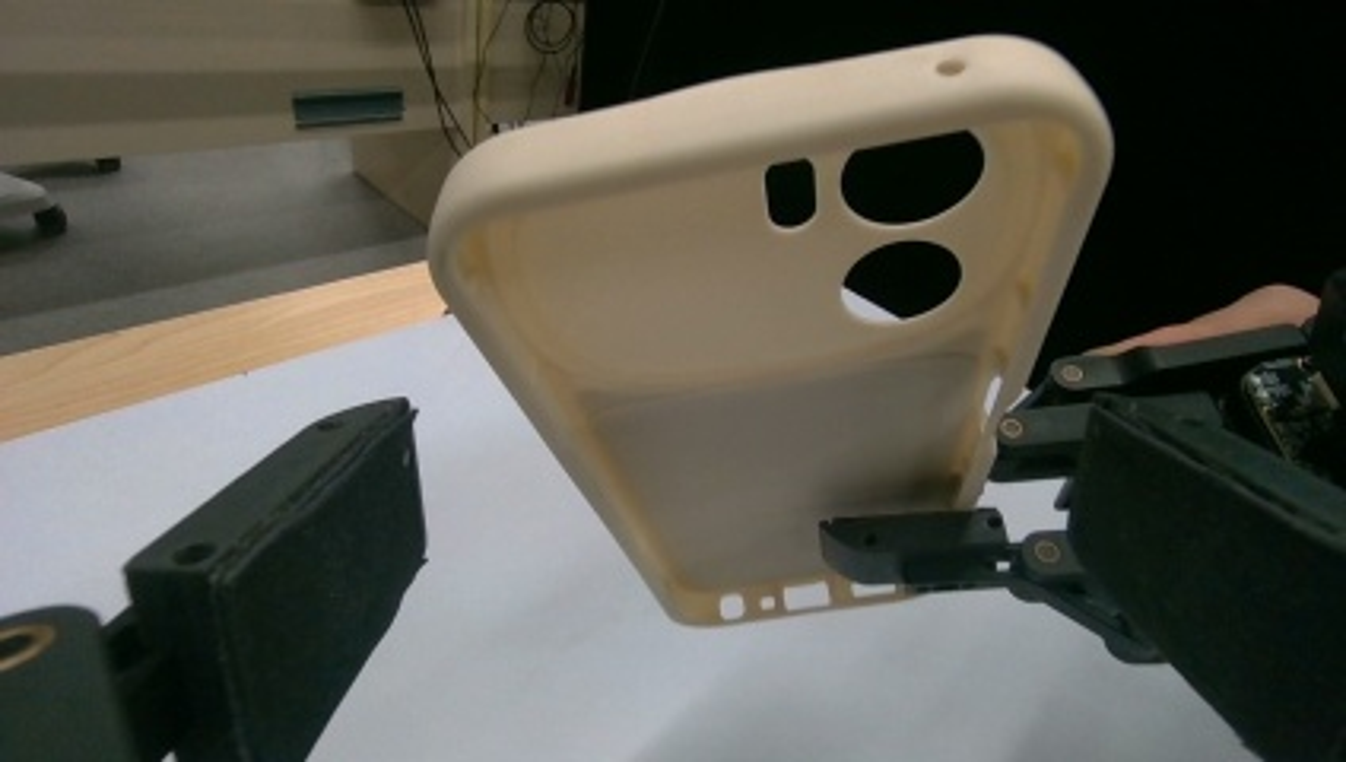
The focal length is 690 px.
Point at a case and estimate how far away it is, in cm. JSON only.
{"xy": [665, 230], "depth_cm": 9.3}
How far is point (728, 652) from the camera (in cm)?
27.1
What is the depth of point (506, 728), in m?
0.232
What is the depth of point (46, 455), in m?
0.283
